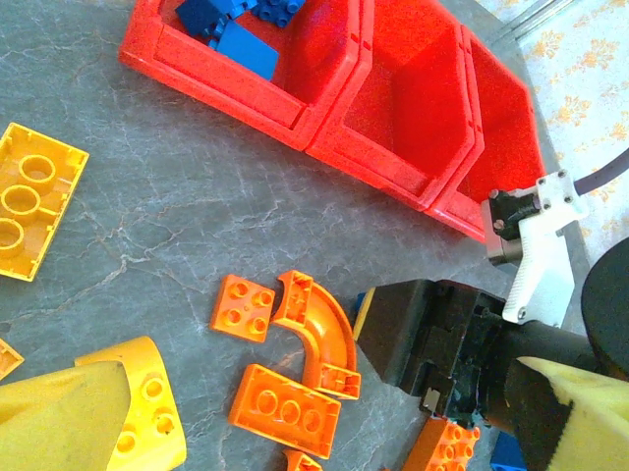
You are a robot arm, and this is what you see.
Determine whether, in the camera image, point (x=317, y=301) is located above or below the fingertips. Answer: above
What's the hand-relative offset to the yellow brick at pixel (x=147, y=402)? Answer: 0.07 meters left, 0.07 meters down and 0.05 meters forward
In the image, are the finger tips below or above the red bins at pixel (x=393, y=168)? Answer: below
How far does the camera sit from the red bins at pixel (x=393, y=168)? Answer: around 0.29 meters
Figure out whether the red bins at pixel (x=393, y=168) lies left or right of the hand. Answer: right
